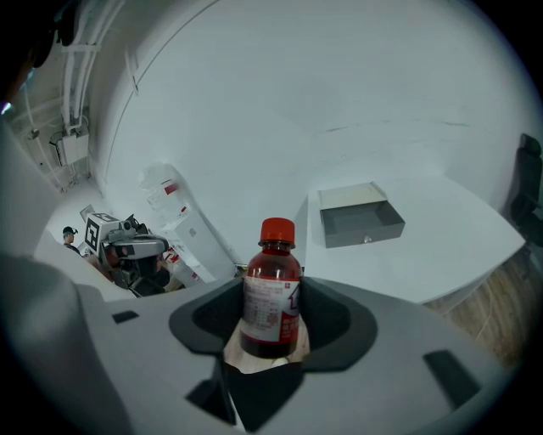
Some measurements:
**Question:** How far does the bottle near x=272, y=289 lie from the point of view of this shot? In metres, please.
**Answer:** 0.078 metres or so.

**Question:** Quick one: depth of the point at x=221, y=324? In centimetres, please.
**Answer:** It's about 6.2 centimetres away.

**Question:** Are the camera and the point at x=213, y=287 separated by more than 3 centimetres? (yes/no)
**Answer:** Yes.

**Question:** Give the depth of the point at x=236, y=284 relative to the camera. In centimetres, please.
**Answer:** It's 8.2 centimetres away.

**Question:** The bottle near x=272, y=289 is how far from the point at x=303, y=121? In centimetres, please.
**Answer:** About 65.2 centimetres, straight-line.

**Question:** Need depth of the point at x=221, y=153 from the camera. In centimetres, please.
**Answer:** 66.9 centimetres, roughly.

